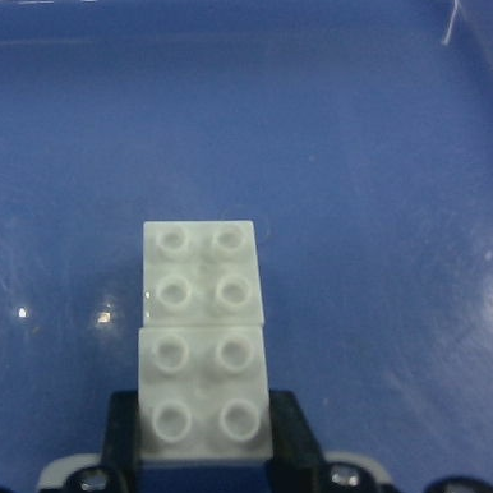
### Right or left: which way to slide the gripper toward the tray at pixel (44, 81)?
left

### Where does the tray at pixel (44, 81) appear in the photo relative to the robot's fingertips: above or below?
above

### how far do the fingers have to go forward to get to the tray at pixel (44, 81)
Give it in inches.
3.1

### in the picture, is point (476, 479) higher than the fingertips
no

